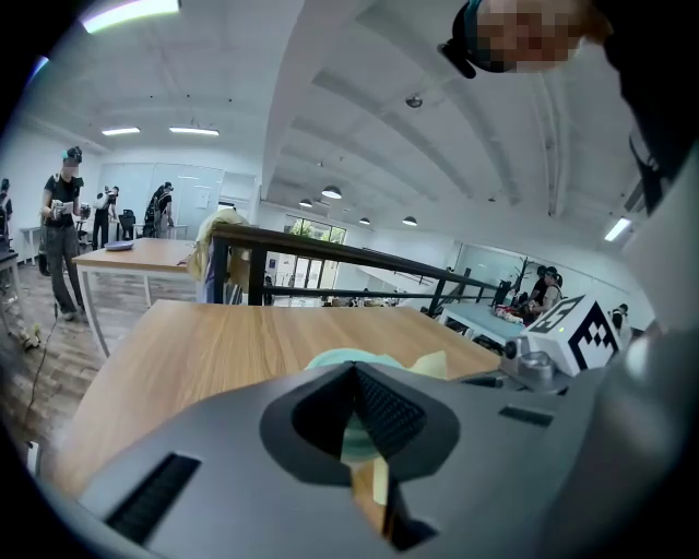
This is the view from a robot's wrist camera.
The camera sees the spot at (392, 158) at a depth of 364 centimeters.
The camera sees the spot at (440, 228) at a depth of 536 centimeters.
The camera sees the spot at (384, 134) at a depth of 280 centimeters.
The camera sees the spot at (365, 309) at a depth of 75 centimeters.
